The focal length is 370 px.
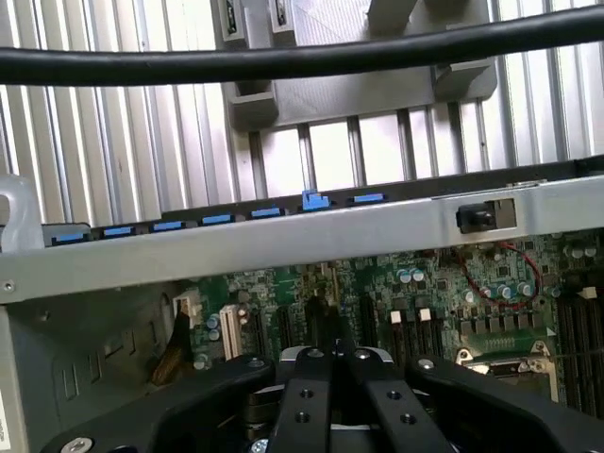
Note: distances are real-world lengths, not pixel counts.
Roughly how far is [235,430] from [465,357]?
224 mm

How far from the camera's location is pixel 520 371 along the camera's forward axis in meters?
0.27

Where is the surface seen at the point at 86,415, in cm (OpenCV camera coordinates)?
(-9.9, 8.5, 16.9)

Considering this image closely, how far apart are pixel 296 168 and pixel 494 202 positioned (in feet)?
0.61

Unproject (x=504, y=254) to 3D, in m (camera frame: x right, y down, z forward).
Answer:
(0.149, 0.017, 0.271)

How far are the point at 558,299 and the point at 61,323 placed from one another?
1.022ft

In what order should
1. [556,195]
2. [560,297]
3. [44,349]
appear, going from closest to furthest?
[556,195] → [44,349] → [560,297]

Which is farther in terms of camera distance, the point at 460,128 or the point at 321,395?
the point at 460,128

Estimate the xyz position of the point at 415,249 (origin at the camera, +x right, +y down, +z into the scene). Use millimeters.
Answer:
(38, 6, 124)

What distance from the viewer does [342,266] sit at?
0.908 ft

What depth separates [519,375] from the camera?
0.27m

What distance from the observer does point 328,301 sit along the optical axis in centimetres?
27.8

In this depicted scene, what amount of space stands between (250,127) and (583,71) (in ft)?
0.86

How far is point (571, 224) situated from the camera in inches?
4.77

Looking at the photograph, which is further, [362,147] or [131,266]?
[362,147]

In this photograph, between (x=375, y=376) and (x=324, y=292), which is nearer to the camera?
(x=375, y=376)

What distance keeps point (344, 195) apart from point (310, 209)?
0.13m

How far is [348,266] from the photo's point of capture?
27.7cm

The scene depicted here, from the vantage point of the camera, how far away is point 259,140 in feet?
0.96

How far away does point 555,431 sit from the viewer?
73 millimetres

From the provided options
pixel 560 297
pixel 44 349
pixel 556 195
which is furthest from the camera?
pixel 560 297

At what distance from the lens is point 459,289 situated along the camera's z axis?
0.27 m

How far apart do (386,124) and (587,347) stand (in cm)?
22.3
